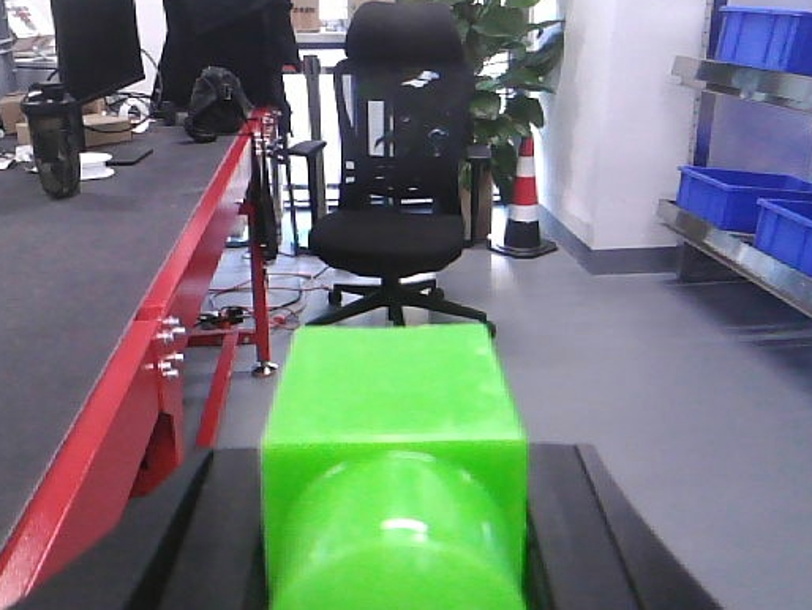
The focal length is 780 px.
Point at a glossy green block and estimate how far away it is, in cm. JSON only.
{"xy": [395, 448], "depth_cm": 8.9}
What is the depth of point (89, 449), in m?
0.663
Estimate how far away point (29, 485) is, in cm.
60.8
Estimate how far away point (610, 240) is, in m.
3.178
